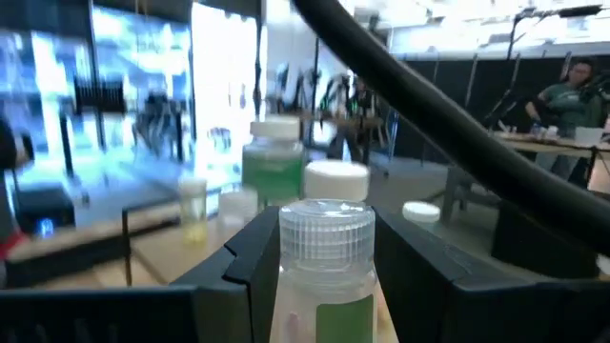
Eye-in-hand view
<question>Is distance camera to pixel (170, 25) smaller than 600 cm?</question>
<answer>Yes.</answer>
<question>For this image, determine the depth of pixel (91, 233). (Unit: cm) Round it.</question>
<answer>It's roughly 58 cm from the lens.</answer>
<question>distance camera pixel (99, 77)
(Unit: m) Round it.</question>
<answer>Around 3.87 m.</answer>
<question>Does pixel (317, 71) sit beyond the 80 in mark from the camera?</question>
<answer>Yes.</answer>
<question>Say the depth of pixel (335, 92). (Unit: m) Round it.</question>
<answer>It's about 3.69 m away.</answer>
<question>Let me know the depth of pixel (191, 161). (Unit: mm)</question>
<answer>4455 mm or so.</answer>
